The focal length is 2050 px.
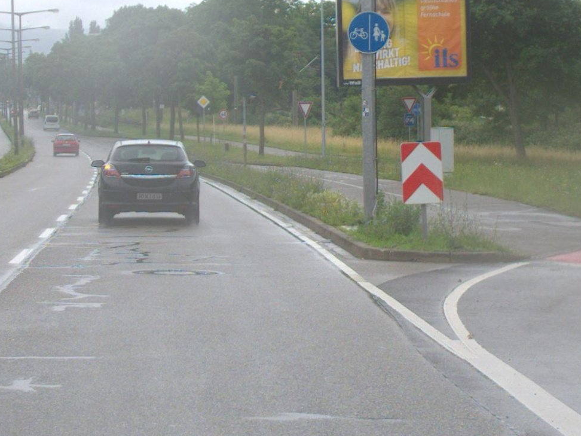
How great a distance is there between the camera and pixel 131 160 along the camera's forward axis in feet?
109

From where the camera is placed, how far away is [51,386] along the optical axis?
482 inches

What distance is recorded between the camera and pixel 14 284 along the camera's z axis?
20.1m

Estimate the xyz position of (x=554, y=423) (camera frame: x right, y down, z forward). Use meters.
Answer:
(1.40, 1.08, 10.99)

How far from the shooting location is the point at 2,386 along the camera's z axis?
39.9ft

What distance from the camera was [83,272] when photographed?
2222cm

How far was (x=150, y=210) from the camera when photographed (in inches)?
1303

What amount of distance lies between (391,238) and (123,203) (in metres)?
8.23

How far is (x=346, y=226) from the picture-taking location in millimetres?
30967

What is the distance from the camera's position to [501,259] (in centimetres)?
2496

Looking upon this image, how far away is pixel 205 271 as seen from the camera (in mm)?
22465

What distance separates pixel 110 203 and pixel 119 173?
612 millimetres

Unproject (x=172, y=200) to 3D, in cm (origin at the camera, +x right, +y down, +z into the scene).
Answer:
(-191, -29, 3305)

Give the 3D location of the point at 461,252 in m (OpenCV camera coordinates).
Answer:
(2.05, 0.41, 24.67)
